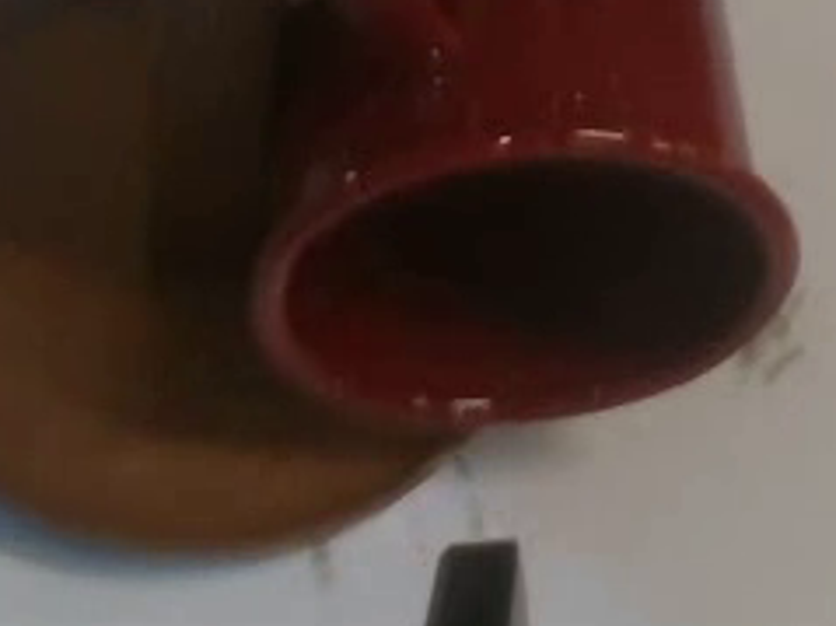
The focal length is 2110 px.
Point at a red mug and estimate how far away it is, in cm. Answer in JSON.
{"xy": [529, 229], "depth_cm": 43.7}
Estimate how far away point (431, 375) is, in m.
0.41
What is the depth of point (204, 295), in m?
0.44
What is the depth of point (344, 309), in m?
0.40
